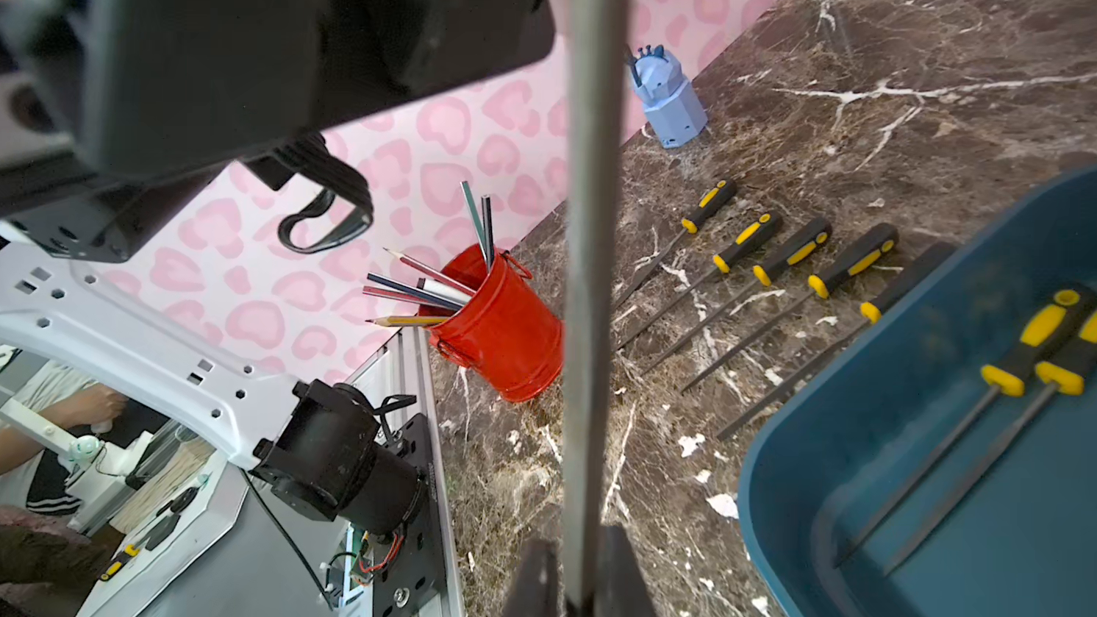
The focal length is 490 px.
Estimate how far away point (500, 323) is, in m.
0.424
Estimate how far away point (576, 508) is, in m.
0.085
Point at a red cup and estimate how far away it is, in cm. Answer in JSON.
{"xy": [501, 337], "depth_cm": 42.9}
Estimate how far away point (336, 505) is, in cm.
40.4
